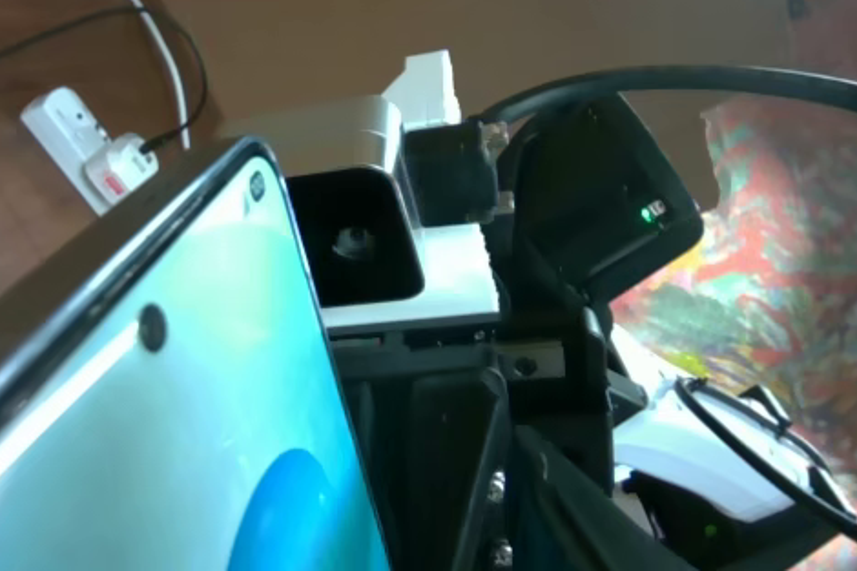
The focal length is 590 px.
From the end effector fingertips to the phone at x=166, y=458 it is 2.0 in.
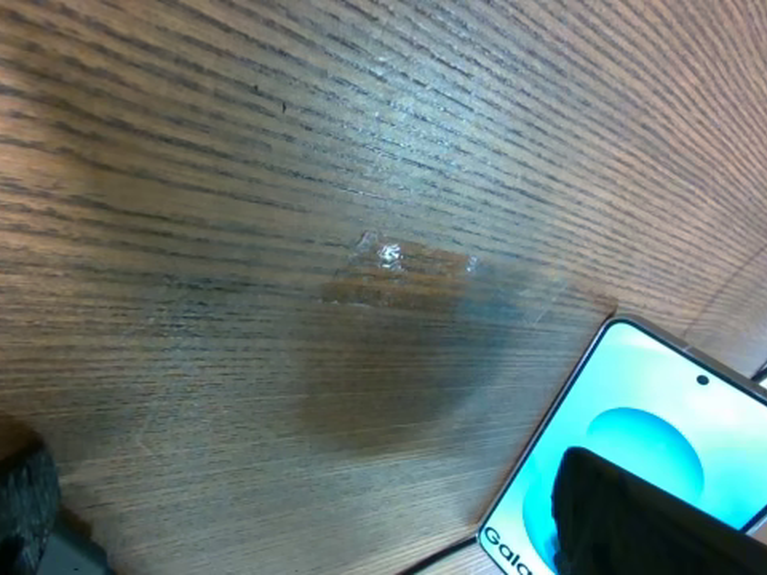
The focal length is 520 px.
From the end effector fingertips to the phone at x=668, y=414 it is 5.7 in.
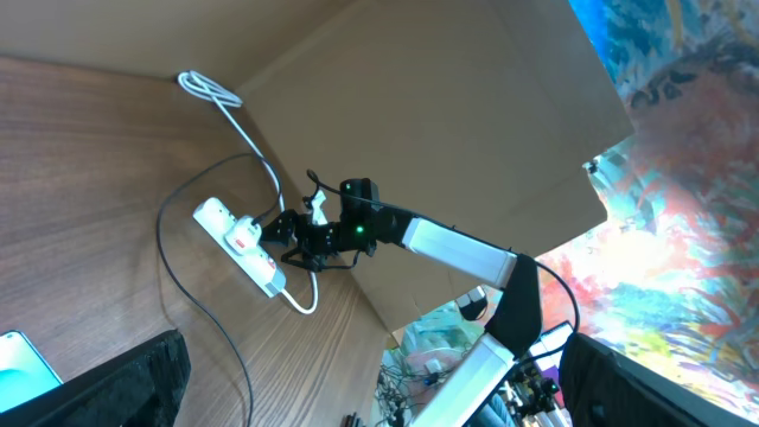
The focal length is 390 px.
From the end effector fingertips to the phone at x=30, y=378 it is 15.6 in.
